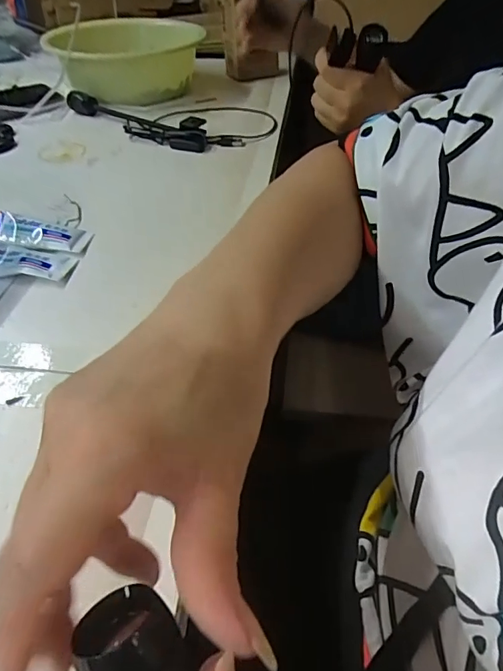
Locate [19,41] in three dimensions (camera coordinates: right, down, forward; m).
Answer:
(-0.479, -0.609, 0.974)

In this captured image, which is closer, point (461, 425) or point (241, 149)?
point (461, 425)

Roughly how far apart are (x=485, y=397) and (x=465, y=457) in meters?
0.027

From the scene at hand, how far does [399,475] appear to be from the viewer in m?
0.240

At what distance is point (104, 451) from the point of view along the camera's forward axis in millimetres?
131

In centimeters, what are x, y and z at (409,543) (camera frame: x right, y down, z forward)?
(8.8, 11.5, 26.1)

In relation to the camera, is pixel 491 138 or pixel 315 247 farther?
pixel 315 247

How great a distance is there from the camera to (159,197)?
57.3cm

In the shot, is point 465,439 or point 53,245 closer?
point 465,439

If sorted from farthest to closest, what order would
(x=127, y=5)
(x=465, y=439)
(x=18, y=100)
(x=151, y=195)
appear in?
(x=127, y=5) > (x=18, y=100) > (x=151, y=195) > (x=465, y=439)

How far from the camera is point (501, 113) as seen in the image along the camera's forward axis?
223mm

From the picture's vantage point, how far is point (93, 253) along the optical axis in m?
0.435

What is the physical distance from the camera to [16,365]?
325 mm

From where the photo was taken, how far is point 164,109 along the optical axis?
0.684 meters

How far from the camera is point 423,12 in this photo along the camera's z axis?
1.547m

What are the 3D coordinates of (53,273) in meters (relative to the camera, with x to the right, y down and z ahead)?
(-0.166, -0.052, 0.397)

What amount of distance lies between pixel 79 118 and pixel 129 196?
7.33 inches

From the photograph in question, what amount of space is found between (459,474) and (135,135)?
56.4cm

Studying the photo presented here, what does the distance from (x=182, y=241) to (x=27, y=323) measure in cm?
25.8

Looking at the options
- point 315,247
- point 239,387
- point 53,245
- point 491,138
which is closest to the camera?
point 239,387

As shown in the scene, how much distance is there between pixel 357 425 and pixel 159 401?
0.562 m

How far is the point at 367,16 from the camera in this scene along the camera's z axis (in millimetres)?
1388
